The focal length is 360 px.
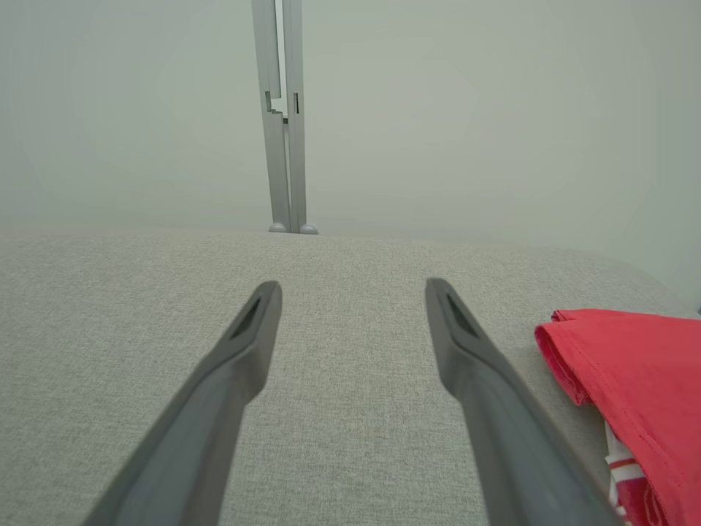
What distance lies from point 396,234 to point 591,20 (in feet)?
1.578

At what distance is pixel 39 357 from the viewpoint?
0.869ft

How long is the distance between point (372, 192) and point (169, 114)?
0.421 metres

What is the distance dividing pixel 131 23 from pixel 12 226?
0.397m

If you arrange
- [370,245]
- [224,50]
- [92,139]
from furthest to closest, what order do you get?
1. [92,139]
2. [224,50]
3. [370,245]

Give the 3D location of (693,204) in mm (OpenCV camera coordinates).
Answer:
(671, -114, 707)

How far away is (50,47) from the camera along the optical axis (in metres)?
0.621

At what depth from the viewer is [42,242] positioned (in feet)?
1.389

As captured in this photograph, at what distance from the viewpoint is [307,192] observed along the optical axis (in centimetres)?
74.5

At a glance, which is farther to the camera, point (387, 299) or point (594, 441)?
point (387, 299)

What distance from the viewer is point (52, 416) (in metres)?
0.227

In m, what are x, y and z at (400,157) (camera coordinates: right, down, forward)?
(0.094, -0.203, 0.694)

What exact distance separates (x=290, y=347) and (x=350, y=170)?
1.632 ft

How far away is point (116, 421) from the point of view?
0.747ft

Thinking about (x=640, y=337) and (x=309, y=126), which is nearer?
(x=640, y=337)

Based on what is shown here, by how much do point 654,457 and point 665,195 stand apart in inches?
28.60

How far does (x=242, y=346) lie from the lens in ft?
0.272

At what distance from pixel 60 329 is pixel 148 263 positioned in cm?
11.2

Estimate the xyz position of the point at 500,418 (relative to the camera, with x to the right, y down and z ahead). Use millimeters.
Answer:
(28, 29, 68)

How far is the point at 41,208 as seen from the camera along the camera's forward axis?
795 mm

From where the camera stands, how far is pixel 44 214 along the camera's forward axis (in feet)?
2.629

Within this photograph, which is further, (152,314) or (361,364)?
(152,314)

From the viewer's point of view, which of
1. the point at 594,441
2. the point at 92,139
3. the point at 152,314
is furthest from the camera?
the point at 92,139
